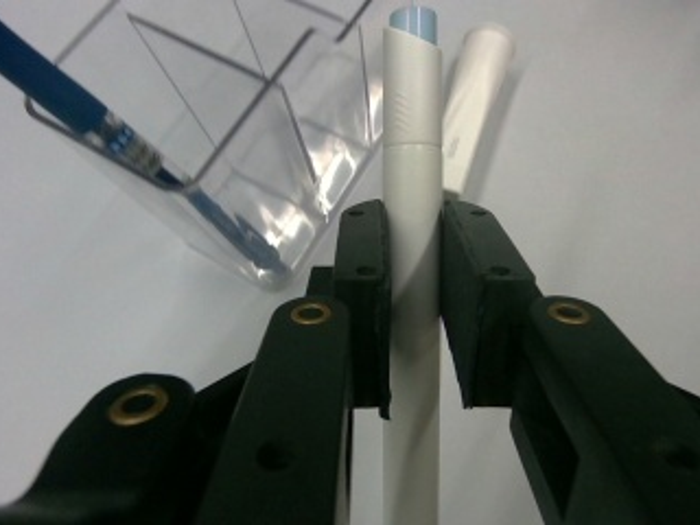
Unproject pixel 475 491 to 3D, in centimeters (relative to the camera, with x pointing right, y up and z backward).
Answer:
(4.9, -8.9, -18.1)

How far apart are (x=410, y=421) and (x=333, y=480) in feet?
0.164

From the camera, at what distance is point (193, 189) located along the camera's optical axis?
0.405ft

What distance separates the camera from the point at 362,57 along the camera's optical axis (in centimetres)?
17.4

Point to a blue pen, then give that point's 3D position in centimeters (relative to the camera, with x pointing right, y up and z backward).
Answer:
(49,92), at (-8.0, 4.5, -13.0)

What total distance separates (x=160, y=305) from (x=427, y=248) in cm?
16.6

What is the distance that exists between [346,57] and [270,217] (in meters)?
0.061

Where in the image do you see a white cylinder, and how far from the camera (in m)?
(473, 92), 0.216 m

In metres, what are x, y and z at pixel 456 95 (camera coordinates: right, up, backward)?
(0.050, 0.078, -0.218)

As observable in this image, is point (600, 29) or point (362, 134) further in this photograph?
point (600, 29)

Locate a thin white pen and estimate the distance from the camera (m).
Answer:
[412, 197], 0.091 m

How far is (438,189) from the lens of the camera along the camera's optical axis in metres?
0.093

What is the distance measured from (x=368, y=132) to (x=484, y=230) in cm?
14.7

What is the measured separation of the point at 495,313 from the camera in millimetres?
77

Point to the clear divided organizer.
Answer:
(246, 121)

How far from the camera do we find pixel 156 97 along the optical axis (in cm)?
17.8

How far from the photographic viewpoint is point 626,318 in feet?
0.642

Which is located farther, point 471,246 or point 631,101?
point 631,101

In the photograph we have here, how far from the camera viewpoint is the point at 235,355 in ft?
0.692

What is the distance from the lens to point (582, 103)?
233 millimetres

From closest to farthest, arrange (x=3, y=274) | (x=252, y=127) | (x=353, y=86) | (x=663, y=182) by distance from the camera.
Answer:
(x=252, y=127)
(x=353, y=86)
(x=663, y=182)
(x=3, y=274)
